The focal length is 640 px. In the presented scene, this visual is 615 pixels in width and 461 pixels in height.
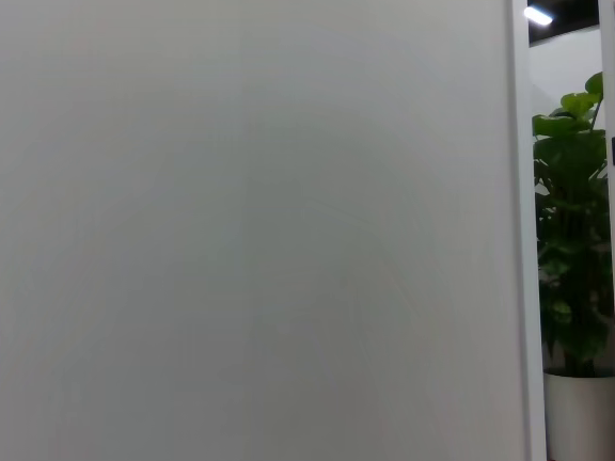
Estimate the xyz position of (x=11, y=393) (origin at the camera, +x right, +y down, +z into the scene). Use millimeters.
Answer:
(-228, 126, 505)

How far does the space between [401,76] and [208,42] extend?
0.998 feet

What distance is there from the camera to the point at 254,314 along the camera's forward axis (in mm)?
669

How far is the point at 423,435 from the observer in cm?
86.4

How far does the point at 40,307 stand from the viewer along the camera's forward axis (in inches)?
20.56

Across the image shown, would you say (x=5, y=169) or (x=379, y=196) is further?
(x=379, y=196)

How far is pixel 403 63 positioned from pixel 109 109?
1.398 ft

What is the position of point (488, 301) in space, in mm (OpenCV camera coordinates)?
(278, 109, 990)

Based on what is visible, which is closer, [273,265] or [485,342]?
[273,265]

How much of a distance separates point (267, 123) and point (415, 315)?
0.341 metres

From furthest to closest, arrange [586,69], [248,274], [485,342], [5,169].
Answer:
[586,69], [485,342], [248,274], [5,169]

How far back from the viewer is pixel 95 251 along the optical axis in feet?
1.819

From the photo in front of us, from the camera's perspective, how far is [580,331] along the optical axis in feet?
8.357

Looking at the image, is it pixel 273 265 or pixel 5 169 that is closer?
pixel 5 169

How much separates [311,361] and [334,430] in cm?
9.2

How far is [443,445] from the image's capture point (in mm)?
896

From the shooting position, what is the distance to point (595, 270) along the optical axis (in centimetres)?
251.9

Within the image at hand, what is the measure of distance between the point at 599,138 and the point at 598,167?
10.5cm

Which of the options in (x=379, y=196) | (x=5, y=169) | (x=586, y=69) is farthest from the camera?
(x=586, y=69)

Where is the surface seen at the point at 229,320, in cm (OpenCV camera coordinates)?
(-7.8, 9.0, 64.6)

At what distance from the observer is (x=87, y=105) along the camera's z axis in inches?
21.76

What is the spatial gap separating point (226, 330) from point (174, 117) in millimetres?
213

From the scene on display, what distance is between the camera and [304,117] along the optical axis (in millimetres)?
726
